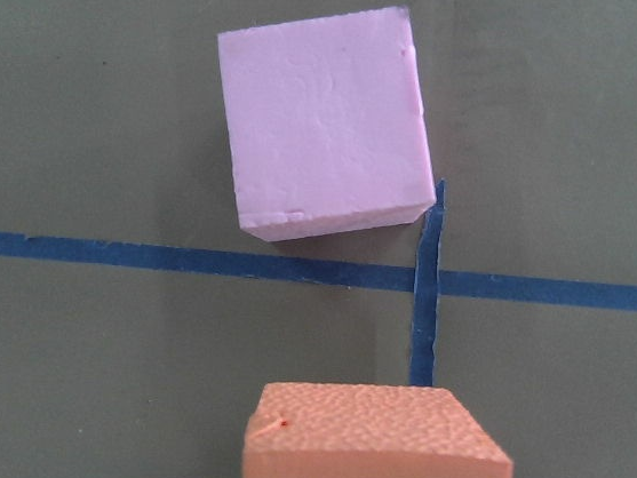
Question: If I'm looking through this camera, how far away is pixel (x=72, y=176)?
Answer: 22.5 centimeters

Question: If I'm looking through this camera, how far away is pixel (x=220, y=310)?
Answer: 21.7 centimeters

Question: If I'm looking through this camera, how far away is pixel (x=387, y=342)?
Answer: 21.3 centimeters

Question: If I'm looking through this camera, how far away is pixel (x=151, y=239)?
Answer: 22.1 centimeters

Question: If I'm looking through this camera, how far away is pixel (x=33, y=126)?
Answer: 22.7 centimeters

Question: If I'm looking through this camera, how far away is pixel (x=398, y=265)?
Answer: 21.5 centimeters

